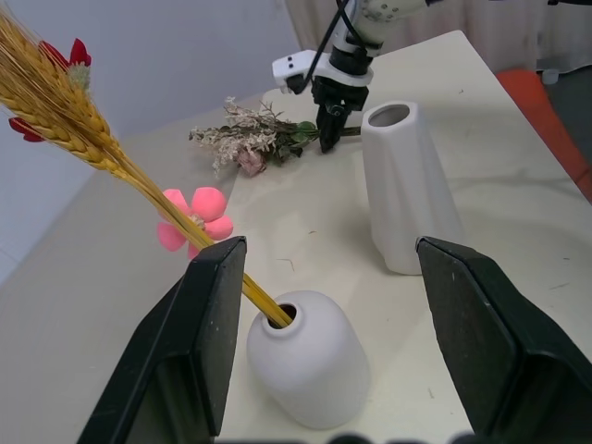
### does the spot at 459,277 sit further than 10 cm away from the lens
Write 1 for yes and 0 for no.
0

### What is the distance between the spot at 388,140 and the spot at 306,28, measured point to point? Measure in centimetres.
121 cm

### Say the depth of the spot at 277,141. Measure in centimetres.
54 cm

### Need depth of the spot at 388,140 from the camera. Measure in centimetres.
26 cm

